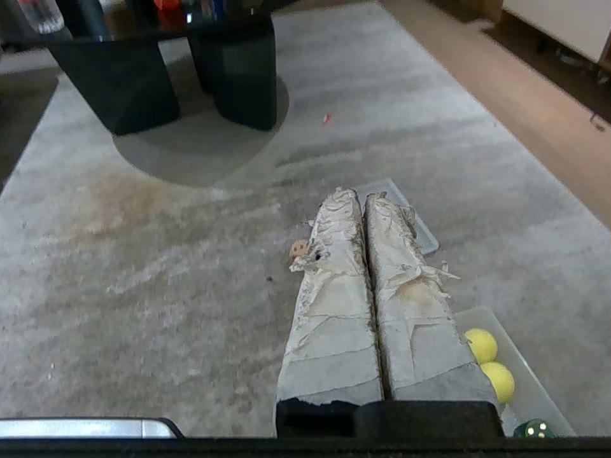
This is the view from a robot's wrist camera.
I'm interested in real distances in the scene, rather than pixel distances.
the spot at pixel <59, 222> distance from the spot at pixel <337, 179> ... 76.4 cm
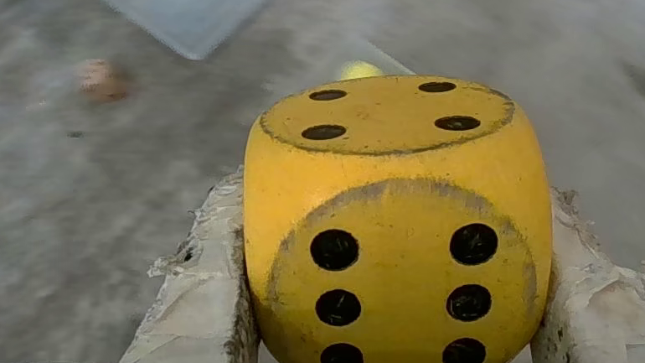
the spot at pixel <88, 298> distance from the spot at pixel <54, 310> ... 5.1 cm
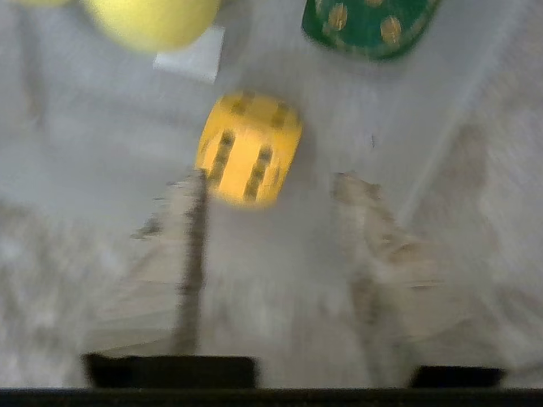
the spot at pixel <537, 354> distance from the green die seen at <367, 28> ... 28.9 cm
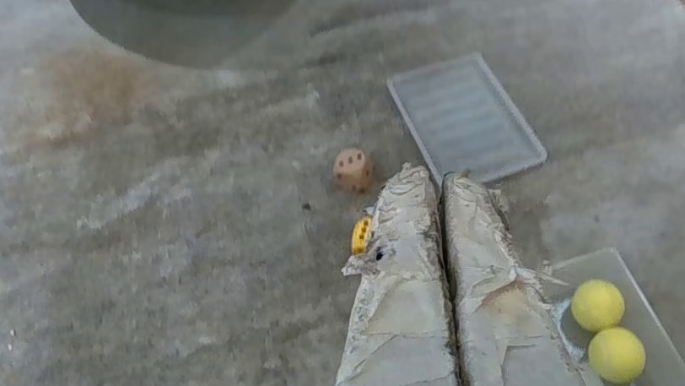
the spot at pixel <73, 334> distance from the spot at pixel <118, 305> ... 7.0 cm
